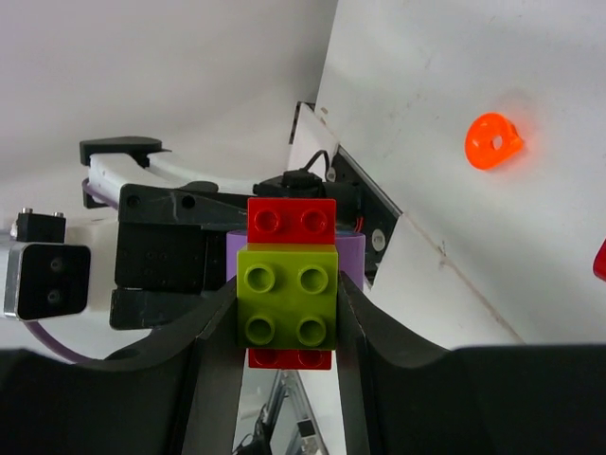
What distance separates pixel x=339, y=30 from the camera?
Options: 1257mm | 598mm
598mm
Work out whether pixel x=277, y=249 or pixel x=174, y=353 is the more distant one.
Options: pixel x=174, y=353 | pixel x=277, y=249
pixel x=277, y=249
The lime brick at x=289, y=303 — depth?
Options: 117mm | 82mm | 41mm | 58mm
117mm
Camera-to-pixel x=514, y=79 range?
Options: 526mm | 307mm
307mm
Find the depth of pixel x=391, y=88.
Options: 469mm | 229mm | 961mm
469mm
